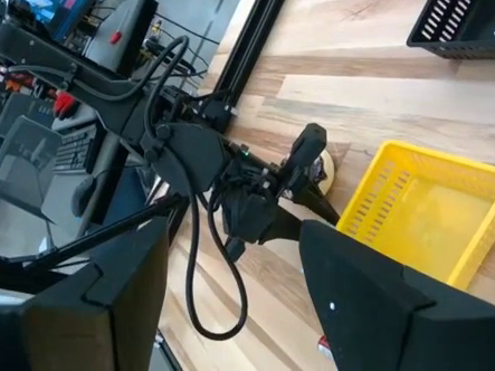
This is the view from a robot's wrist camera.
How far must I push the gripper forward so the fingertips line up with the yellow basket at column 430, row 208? That'd be 8.7 inches.
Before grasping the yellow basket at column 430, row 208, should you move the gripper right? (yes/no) Yes
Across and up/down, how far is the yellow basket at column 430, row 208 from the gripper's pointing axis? Move 8.4 inches to the right and 4.0 inches down.
